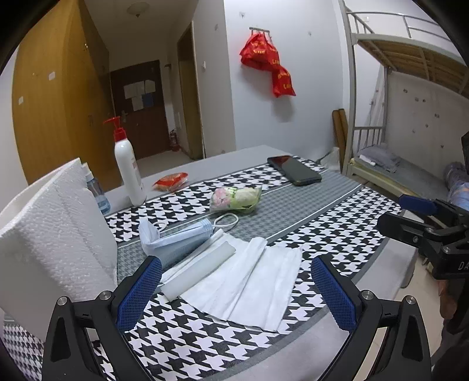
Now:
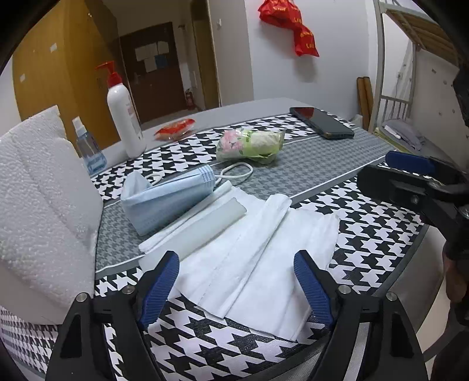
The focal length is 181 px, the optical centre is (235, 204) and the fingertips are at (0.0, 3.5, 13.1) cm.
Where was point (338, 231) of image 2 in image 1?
[302, 259]
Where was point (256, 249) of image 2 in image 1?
[243, 275]
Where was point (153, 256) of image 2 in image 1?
[171, 285]
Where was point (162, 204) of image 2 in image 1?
[175, 247]
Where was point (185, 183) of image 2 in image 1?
[192, 232]
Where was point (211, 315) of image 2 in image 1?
[218, 319]
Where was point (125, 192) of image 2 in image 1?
[145, 238]
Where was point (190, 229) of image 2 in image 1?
[196, 264]
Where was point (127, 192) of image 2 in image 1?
[148, 238]
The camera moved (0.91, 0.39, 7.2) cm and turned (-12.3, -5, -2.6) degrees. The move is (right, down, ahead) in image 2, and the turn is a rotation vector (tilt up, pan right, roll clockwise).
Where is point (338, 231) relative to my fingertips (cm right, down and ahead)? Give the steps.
Match in image 1: (302, 259)
Lens distortion: too large to triangulate
Depth by eye: about 14.1 cm
Right of the camera: about 9.1 cm
Down from the camera: about 2.4 cm
Offset = (right, down, depth) - fingertips = (9.1, 2.4, 14.1) - (0.0, 3.5, 13.1) = (9.1, -1.1, 1.0) cm
Is that point where the fingertips would close? no
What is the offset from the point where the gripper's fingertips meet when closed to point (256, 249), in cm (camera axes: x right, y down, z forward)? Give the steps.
Match in image 1: (243, 275)
Lens distortion: too large to triangulate
Depth by eye: about 14.1 cm
Right of the camera = (x - centre x) * depth / focal length = (256 - 235) * 14.1 / 181 = 1.6 cm
Down from the camera = (y - centre y) * depth / focal length = (249 - 204) * 14.1 / 181 = 3.5 cm
Offset = (right, down, depth) - fingertips = (1.6, 3.5, 14.1) - (0.0, 3.5, 13.1) = (1.6, 0.0, 1.0) cm
Is that point where the fingertips would close? maybe
